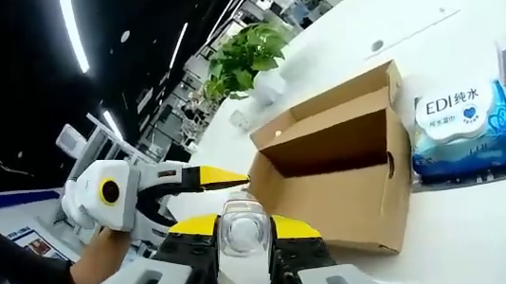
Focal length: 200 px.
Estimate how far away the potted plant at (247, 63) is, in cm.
70.8
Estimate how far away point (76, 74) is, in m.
2.15
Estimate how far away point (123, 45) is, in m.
2.97
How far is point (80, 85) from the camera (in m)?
2.38
